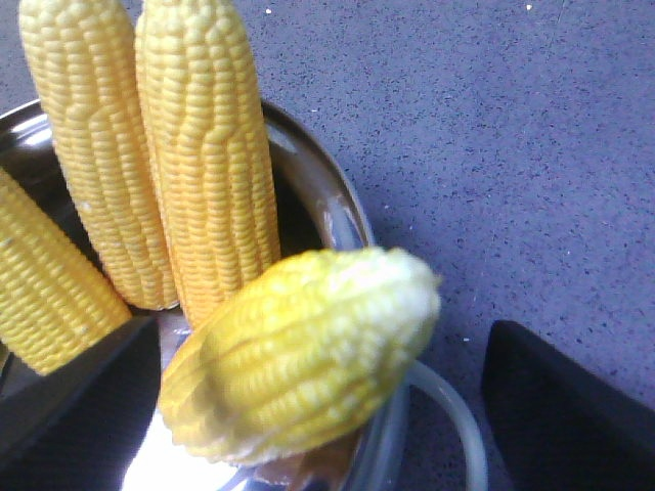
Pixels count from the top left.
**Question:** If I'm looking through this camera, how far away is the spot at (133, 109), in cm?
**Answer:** 20.3 cm

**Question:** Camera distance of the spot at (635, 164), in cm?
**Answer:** 34.3 cm

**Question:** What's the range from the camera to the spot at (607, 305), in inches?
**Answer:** 11.8 in

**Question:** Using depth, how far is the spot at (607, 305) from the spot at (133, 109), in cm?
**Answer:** 27.4 cm

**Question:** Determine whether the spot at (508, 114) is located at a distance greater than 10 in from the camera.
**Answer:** yep

